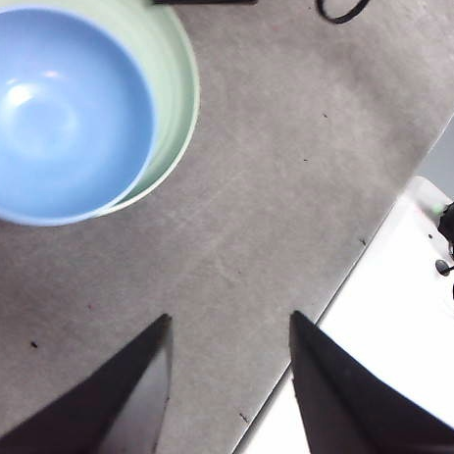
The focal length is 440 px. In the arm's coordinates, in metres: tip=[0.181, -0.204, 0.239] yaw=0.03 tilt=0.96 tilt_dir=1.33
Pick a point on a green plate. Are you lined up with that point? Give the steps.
Green plate: pixel (150, 29)
Going straight down, the gripper lands at: (119, 427)
Offset right in the picture ≈ -0.022 m (as if seen from straight overhead; perspective puts the point's pixel right of the landing spot)
Offset up in the picture ≈ 0.331 m
Picture right, in the arm's axes = (cos(yaw), sin(yaw)) = (cos(0.03), sin(0.03)) = (1.000, 0.030)
Picture up, in the arm's axes = (-sin(yaw), cos(yaw)) = (-0.030, 1.000)
Move = offset right × picture right + offset up × picture up = -0.022 × (1.000, 0.030) + 0.331 × (-0.030, 1.000) = (-0.032, 0.330) m
New position = tip + move = (0.181, -0.204) + (-0.032, 0.330) = (0.149, 0.126) m
Length of the move = √((-0.032)² + 0.330²) = 0.332 m
Lined up (within 0.02 m)? 0.332 ≥ 0.02, so no
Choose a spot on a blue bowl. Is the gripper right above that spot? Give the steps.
Blue bowl: pixel (36, 118)
Going straight down, the gripper lands at: (119, 427)
Offset right in the picture ≈ -0.094 m
Offset up in the picture ≈ 0.200 m
Picture right, in the arm's axes = (cos(yaw), sin(yaw)) = (cos(0.03), sin(0.03)) = (1.000, 0.030)
Picture up, in the arm's axes = (-sin(yaw), cos(yaw)) = (-0.030, 1.000)
Move = offset right × picture right + offset up × picture up = -0.094 × (1.000, 0.030) + 0.200 × (-0.030, 1.000) = (-0.100, 0.197) m
New position = tip + move = (0.181, -0.204) + (-0.100, 0.197) = (0.081, -0.007) m
Length of the move = √((-0.100)² + 0.197²) = 0.221 m
Lined up (within 0.02 m)? 0.221 ≥ 0.02, so no
